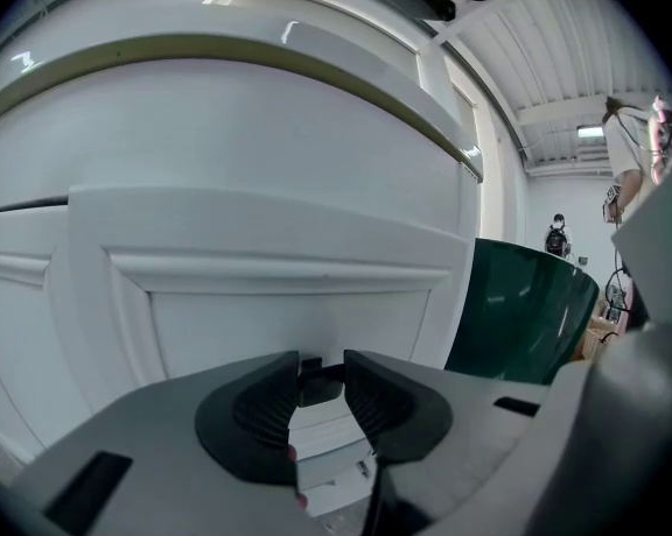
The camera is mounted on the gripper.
[request] Which is nearest the camera out of pixel (187, 280) and pixel (335, 267)?
[reply] Pixel (187, 280).
[request] What depth does the camera see pixel (333, 155) at in inches?
[reply] 3.8 inches.
[request] Which of pixel (393, 397) and pixel (285, 350) is the camera farther from?
[reply] Pixel (285, 350).
[request] Camera distance of pixel (396, 372) in inches?
[reply] 2.7 inches.
[request] Please determine how far apart pixel (393, 397) and pixel (187, 280) are. I need it in inches.
[reply] 4.1 inches.
